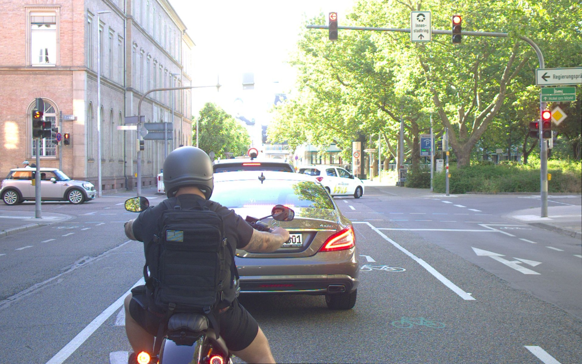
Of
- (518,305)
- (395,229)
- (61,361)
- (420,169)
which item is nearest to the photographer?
(61,361)

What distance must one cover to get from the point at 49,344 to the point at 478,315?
4318 millimetres

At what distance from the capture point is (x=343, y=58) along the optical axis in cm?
7429

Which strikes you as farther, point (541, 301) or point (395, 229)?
point (395, 229)

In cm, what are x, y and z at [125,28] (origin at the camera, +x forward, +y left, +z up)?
(5750, 903, 825)

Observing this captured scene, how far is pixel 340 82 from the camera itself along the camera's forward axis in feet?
253

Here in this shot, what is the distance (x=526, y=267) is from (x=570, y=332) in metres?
6.35

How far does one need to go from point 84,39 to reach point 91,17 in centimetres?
111

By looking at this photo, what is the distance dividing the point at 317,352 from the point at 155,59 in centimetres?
6046

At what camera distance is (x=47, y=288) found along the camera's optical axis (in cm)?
1327

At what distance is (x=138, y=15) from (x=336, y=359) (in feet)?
178

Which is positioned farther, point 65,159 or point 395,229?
point 65,159

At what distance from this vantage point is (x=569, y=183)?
51.8 metres

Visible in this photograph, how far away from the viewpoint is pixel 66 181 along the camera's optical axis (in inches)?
1578

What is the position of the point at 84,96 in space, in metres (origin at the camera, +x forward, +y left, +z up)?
(48.27, 9.52, 3.78)

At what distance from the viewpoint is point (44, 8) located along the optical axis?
4834 centimetres

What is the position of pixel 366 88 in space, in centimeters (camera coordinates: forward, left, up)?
(7035, -525, 603)

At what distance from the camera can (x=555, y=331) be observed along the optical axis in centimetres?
967

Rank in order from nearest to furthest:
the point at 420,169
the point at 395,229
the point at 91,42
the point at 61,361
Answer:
the point at 61,361 → the point at 395,229 → the point at 91,42 → the point at 420,169

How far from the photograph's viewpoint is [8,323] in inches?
403

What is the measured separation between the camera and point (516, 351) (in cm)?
865

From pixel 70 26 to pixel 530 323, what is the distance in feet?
135

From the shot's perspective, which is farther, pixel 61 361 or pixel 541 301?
pixel 541 301
